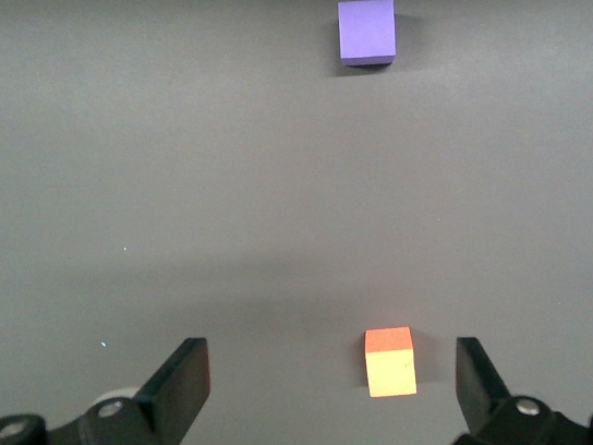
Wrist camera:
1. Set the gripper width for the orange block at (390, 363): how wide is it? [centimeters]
roughly 6.2 cm
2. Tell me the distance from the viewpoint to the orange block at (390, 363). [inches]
roughly 21.1 in
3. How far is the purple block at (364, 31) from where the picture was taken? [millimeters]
roughly 467 mm
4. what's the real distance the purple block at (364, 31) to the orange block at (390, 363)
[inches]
roughly 15.8 in
